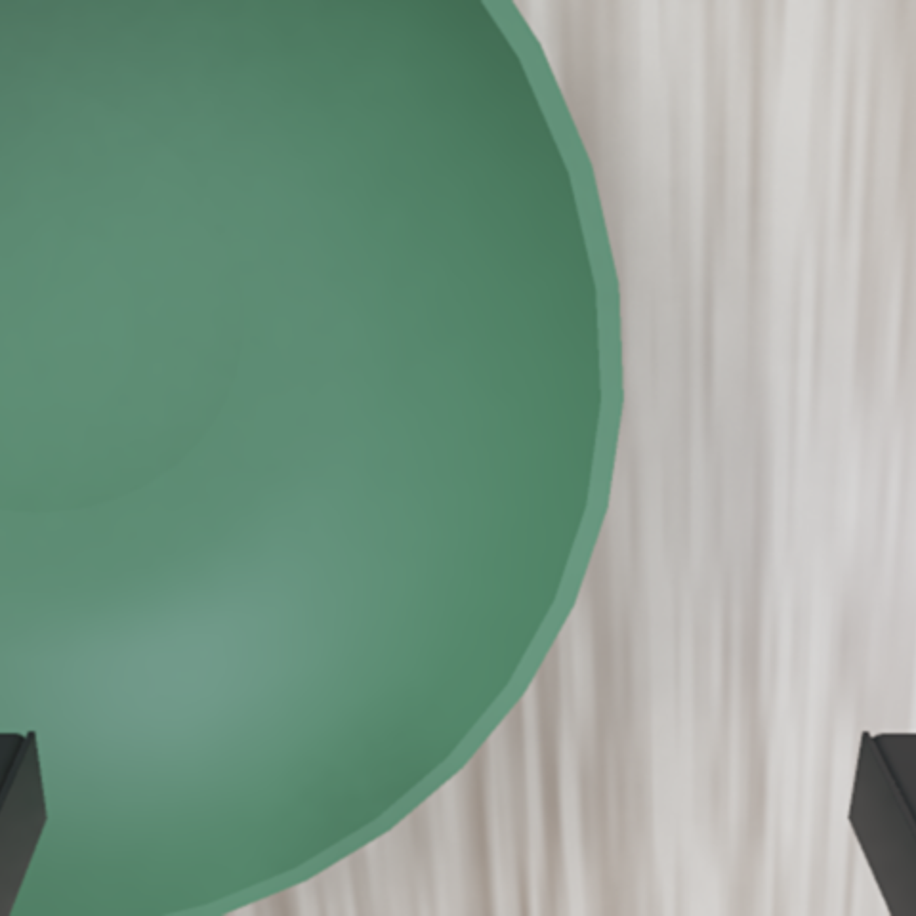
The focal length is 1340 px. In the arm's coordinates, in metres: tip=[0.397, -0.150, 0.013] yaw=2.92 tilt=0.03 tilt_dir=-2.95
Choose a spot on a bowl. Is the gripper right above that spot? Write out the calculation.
Bowl: at (98, 426)
Going straight down, the gripper lands at: (426, 484)
Error right in the picture ≈ -0.054 m
Error up in the picture ≈ 0.004 m
Picture right, in the arm's axes = (cos(yaw), sin(yaw)) = (cos(2.92), sin(2.92)) = (-0.976, 0.220)
Picture up, in the arm's axes = (-sin(yaw), cos(yaw)) = (-0.220, -0.976)
Move = error right × picture right + error up × picture up = -0.054 × (-0.976, 0.220) + 0.004 × (-0.220, -0.976) = (0.052, -0.016) m
Goal = tip + move = (0.397, -0.150) + (0.052, -0.016) = (0.449, -0.166) m
Distance to move = √(0.052² + (-0.016)²) = 0.054 m
Lined up (within 0.02 m)? 0.054 ≥ 0.02, so no
